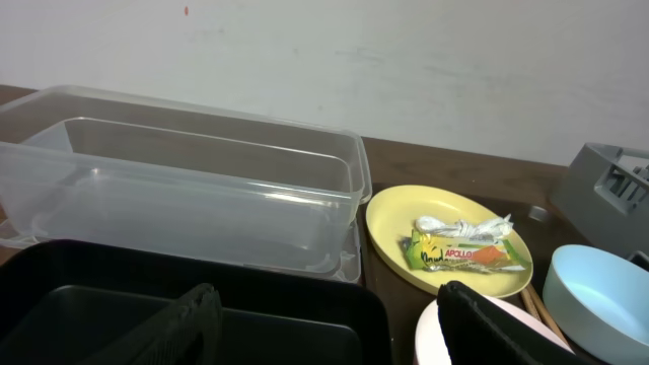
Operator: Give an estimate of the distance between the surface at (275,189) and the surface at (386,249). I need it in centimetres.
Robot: 15.9
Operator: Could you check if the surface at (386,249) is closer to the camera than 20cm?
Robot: no
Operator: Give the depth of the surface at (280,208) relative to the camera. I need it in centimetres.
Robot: 26.4
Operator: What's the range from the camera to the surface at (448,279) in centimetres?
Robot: 33.3
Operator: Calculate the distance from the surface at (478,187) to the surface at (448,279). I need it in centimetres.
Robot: 23.7
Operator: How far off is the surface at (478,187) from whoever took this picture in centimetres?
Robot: 51.9
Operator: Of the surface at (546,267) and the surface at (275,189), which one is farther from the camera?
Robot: surface at (546,267)
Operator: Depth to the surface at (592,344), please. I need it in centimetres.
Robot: 27.5
